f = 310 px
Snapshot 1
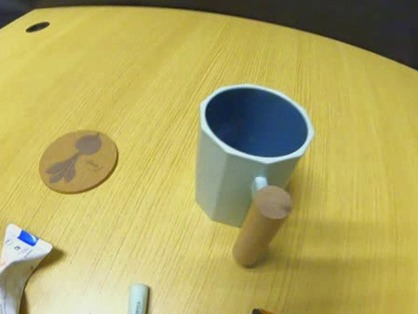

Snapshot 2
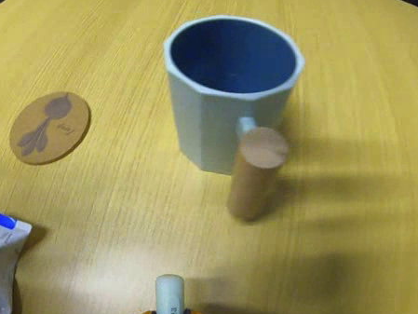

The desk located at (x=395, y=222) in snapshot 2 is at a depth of 0.20 m.
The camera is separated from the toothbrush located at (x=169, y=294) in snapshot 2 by 0.12 m.
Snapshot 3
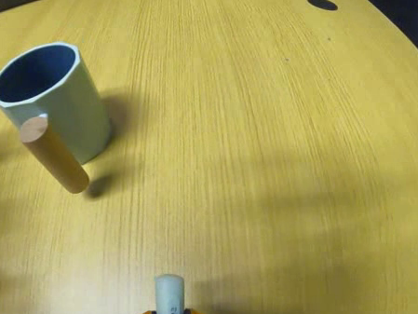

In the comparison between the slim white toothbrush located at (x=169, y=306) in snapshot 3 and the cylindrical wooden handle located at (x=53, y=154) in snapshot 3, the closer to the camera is the slim white toothbrush.
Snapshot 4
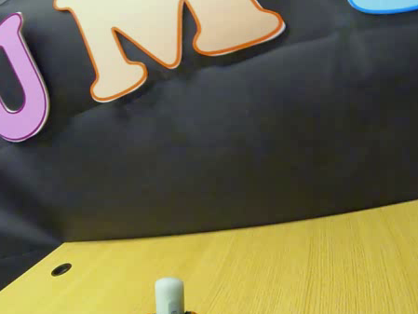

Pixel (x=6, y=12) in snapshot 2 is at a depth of 0.37 m.
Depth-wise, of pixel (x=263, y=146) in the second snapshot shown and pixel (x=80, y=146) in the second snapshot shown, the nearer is pixel (x=263, y=146) in the second snapshot shown.
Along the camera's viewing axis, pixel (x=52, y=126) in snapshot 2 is 0.24 m out.
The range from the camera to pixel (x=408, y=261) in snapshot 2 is 0.19 m.
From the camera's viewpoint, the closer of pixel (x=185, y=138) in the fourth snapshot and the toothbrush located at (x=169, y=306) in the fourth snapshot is the toothbrush located at (x=169, y=306) in the fourth snapshot.
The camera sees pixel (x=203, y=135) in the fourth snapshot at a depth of 0.53 m.
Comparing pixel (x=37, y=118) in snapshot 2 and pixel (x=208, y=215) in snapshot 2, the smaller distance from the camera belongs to pixel (x=208, y=215) in snapshot 2.
